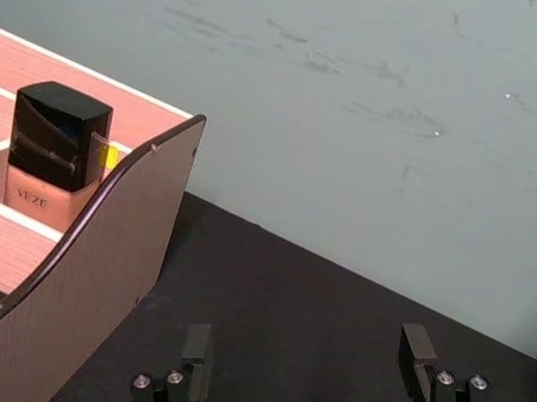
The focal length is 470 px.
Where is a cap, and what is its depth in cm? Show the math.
Pixel: (58, 138)
Endpoints: (51, 184), (67, 86)
Size in pixels = sqrt((67 - 51)^2 + (184 - 86)^2) = 99 px
Real size ≈ 4.9 cm
Distance = focal length * real size / size in pixels = 470 * 4.9 / 99 = 23.3 cm
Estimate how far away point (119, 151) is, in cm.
24.5
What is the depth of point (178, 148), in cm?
26.6
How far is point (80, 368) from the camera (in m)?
0.268
